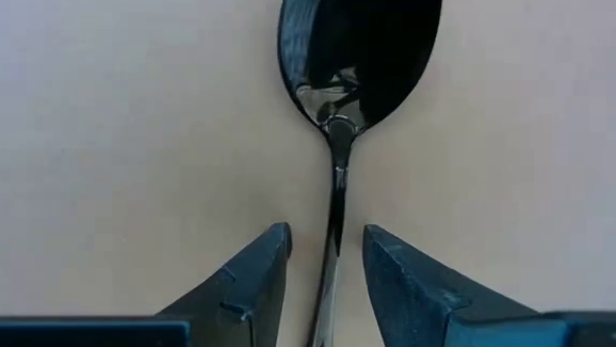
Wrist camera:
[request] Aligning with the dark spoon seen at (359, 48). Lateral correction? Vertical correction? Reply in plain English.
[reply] I'd say 0.5 cm right and 5.8 cm up.
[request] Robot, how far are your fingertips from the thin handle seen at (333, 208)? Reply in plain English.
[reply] Estimated at 1.3 cm.
